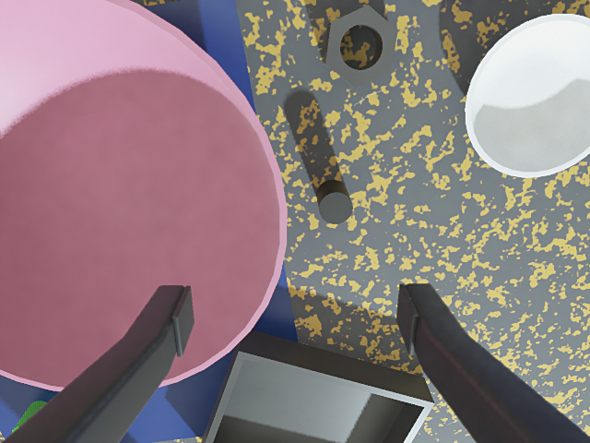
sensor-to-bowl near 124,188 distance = 25 cm.
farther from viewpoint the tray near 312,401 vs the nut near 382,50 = The tray.
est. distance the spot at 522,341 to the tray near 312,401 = 15 cm.
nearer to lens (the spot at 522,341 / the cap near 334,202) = The cap near 334,202.
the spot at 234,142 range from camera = 22 cm.
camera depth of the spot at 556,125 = 24 cm.
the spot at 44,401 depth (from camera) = 31 cm.
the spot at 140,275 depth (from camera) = 26 cm.
